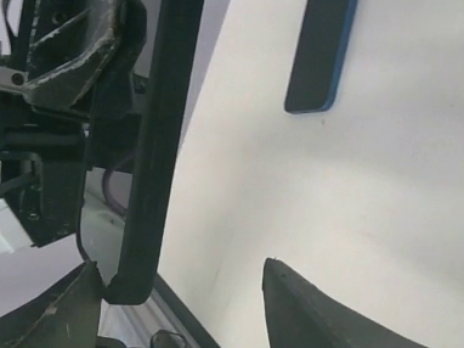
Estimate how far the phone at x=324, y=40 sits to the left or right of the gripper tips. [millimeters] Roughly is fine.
140 to the right
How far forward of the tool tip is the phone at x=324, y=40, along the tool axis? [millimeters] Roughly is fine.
357
